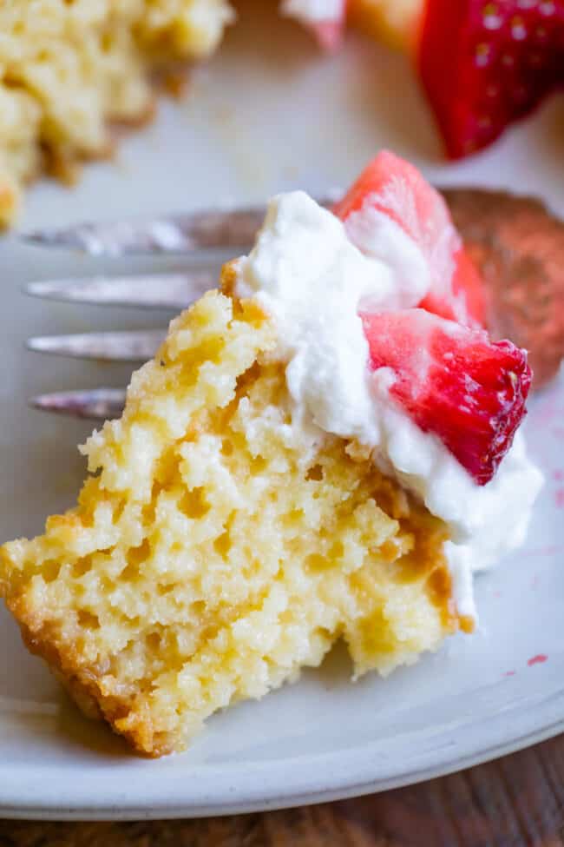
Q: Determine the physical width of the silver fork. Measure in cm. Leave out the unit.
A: 2.1
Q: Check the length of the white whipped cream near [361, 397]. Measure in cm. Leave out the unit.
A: 5.2
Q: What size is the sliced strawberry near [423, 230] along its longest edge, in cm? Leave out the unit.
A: 2.6
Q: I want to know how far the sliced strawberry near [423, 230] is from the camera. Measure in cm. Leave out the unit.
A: 23.0
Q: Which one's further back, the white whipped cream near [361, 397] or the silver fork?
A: silver fork
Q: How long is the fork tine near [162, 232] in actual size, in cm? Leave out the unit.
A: 4.9
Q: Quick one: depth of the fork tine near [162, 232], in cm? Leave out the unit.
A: 26.4
